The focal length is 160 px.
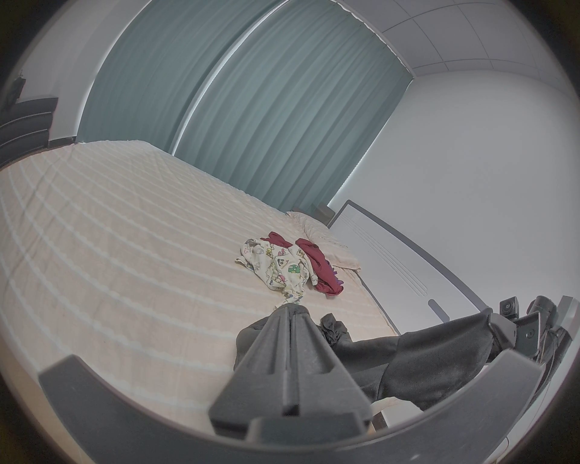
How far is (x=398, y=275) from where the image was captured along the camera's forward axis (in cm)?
83.6

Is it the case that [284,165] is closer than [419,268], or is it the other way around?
[419,268]

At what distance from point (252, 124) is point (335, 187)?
1162 mm

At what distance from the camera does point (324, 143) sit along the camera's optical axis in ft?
5.07

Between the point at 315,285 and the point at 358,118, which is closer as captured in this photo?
the point at 315,285

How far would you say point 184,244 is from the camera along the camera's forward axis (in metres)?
0.44

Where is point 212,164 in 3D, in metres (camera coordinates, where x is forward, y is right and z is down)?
(1.403, -0.767, -0.676)

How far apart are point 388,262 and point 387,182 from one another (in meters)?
0.74

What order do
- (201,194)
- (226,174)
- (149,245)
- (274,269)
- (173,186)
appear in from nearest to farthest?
(149,245) < (274,269) < (173,186) < (201,194) < (226,174)

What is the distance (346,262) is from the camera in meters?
1.08

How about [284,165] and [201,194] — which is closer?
[201,194]

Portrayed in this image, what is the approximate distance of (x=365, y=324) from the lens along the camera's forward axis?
636mm

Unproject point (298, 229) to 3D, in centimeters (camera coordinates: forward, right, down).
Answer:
(126.4, 7.7, -2.3)

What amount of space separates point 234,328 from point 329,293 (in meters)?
0.47

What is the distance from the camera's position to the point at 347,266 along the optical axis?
1.10 metres

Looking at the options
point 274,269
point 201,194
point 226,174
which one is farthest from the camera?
point 226,174

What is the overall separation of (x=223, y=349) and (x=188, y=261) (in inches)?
10.30

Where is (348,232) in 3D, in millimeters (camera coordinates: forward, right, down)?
(1381, 537, 2)

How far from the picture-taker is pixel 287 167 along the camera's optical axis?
1596 mm

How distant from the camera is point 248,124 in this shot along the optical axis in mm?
1292

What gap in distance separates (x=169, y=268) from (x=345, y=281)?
36.42 inches

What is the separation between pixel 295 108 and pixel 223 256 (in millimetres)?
1552

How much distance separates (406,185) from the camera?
40.64 inches
